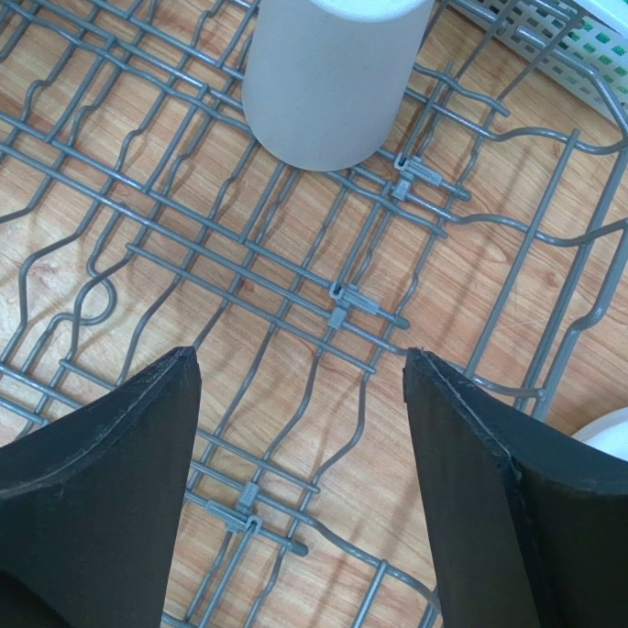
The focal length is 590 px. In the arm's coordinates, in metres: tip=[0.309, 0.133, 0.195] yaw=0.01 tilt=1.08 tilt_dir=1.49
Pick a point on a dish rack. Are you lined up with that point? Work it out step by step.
Dish rack: pixel (139, 231)
Spot straight below the gripper: (252, 388)
Gap right in the image: about -0.063 m
Gap up in the image: about 0.085 m
Image right, in the arm's axes = (cos(yaw), sin(yaw)) = (cos(0.01), sin(0.01)) = (1.000, 0.010)
Image up, in the arm's axes = (-sin(yaw), cos(yaw)) = (-0.010, 1.000)
Move = gap right * image right + gap up * image up = -0.063 * (1.000, 0.010) + 0.085 * (-0.010, 1.000) = (-0.064, 0.084) m
New position = tip + move = (0.309, 0.133) + (-0.064, 0.084) = (0.245, 0.217) m
Length of the move = sqrt((-0.064)^2 + 0.084^2) = 0.106 m
Lined up (within 0.02 m)? 0.106 >= 0.02, so no
